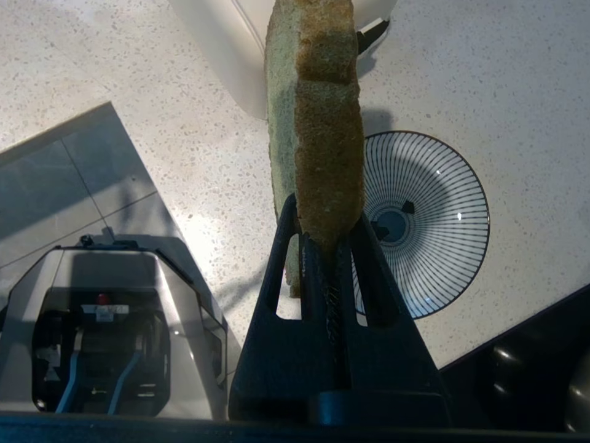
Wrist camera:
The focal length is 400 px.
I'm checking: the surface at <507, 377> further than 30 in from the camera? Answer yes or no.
no
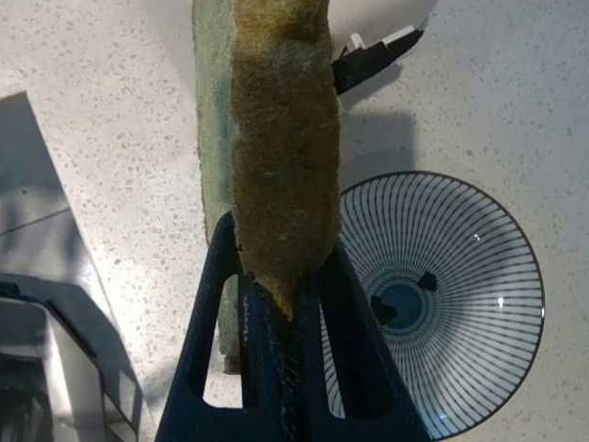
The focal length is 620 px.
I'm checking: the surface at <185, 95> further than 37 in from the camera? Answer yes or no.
no
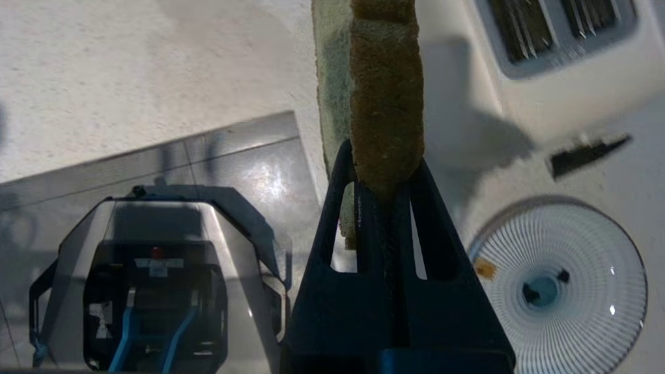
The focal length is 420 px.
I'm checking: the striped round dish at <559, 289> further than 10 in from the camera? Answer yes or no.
yes
